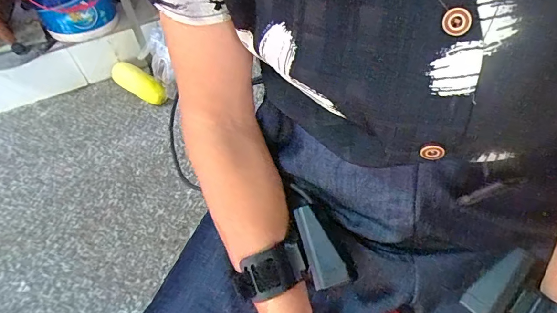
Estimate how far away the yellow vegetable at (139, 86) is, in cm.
116.9
